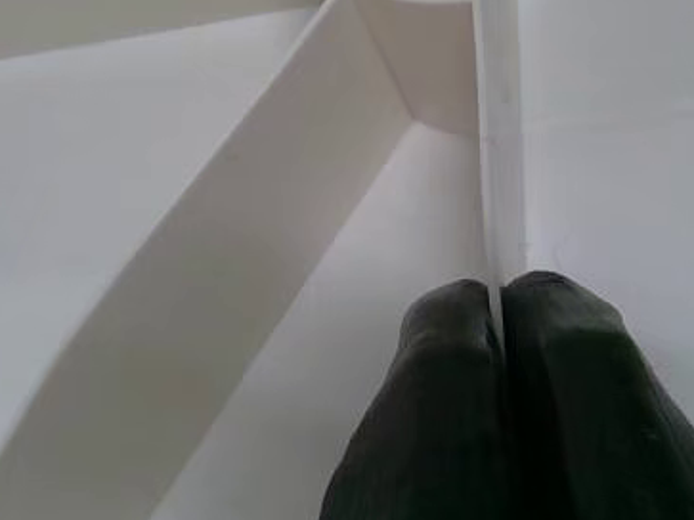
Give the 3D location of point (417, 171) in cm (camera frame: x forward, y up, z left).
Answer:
(15.2, 1.7, -1.4)

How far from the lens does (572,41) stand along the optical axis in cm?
14.1

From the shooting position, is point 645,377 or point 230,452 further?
point 230,452

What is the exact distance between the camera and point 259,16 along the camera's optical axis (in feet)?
0.530

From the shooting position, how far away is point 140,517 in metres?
0.137

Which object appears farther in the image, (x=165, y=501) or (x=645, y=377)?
(x=165, y=501)

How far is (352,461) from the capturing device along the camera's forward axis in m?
0.068

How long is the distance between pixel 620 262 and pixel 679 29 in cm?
4.8

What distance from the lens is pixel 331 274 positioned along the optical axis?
146 mm

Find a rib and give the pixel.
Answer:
(488,48)

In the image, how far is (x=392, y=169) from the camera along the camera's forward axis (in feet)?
0.506

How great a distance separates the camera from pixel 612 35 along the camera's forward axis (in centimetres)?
13.9

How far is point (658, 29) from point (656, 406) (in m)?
0.095

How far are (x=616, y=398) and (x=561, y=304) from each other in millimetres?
17

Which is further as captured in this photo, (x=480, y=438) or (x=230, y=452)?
(x=230, y=452)

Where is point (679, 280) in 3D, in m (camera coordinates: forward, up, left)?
(0.116, -0.003, -0.052)

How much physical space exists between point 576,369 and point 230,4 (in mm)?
123

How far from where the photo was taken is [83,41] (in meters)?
0.188
